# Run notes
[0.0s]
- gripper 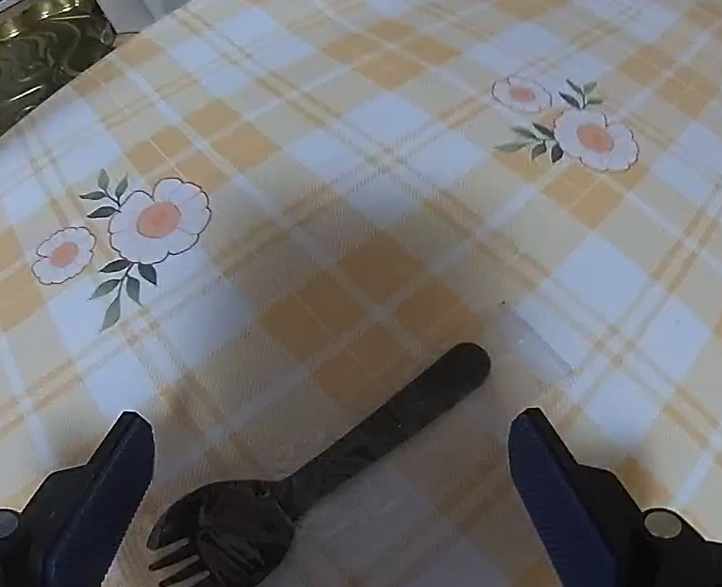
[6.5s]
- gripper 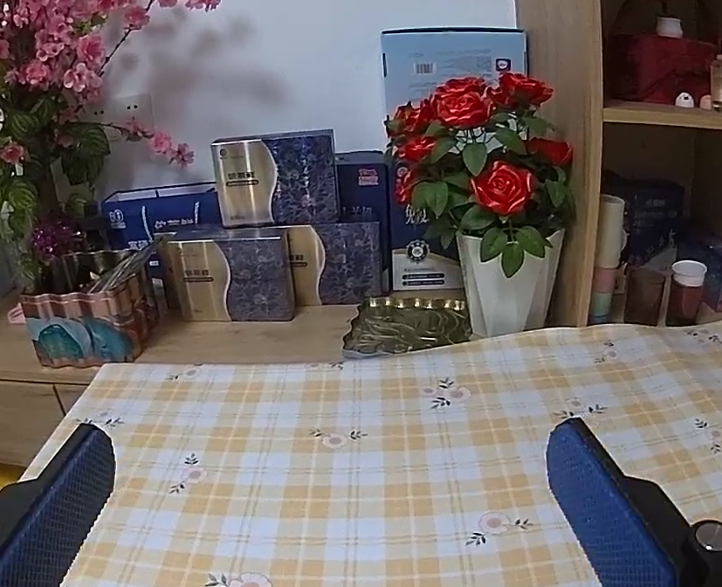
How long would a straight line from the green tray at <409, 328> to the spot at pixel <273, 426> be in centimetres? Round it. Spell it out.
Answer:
Thirty-five centimetres.
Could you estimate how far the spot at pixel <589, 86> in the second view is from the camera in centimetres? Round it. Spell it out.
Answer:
Sixty-six centimetres.
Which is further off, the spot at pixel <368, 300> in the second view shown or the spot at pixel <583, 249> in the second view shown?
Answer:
The spot at pixel <368, 300> in the second view shown.
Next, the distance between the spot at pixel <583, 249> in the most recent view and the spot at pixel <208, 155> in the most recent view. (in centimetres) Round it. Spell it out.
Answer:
Seventy-six centimetres.
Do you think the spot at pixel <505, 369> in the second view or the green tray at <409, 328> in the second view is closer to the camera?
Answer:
The spot at pixel <505, 369> in the second view.
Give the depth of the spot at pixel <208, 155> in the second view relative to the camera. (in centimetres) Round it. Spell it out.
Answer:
One hundred eight centimetres.
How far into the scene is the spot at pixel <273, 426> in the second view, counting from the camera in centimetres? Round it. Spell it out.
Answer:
Sixty-five centimetres.
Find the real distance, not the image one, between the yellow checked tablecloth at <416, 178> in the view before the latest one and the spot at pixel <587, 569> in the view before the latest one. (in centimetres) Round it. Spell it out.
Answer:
Fifteen centimetres.
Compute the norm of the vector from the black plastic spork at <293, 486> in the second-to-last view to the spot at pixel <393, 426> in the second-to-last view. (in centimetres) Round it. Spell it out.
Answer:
Three centimetres.
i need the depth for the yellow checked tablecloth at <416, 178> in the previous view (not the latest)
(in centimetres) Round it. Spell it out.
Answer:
Nineteen centimetres.
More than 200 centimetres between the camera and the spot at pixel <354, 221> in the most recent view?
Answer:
No.
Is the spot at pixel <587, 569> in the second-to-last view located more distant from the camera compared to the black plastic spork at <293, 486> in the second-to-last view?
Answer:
No.
